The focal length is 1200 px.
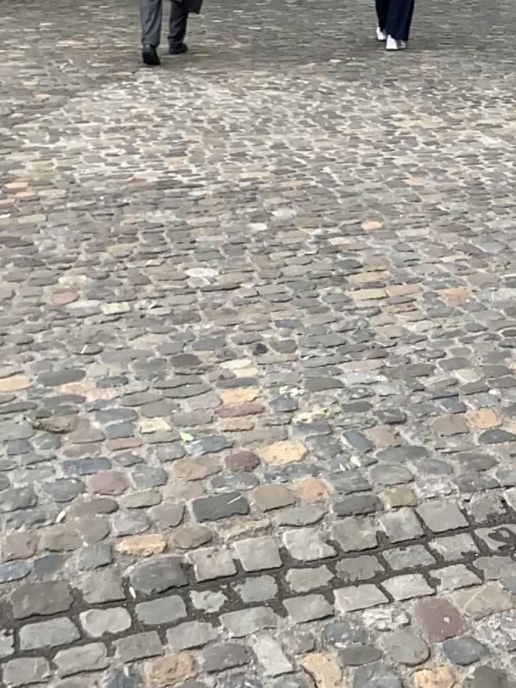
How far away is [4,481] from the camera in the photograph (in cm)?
285

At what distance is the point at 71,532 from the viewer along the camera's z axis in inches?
104

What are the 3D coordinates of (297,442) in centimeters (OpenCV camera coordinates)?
(10, 24, 300)

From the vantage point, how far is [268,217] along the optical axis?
15.7 feet

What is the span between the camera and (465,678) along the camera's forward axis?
214cm

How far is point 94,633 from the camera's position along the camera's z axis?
2312 millimetres

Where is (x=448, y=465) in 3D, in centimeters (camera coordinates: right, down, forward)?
(46, 29, 289)

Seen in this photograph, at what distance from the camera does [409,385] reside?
10.8 ft

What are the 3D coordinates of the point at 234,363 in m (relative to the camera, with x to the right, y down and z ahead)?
(-0.06, 0.06, 3.45)

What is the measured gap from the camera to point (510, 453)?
2.94m

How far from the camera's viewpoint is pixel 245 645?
2.27 metres

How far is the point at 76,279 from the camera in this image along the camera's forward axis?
4136 millimetres
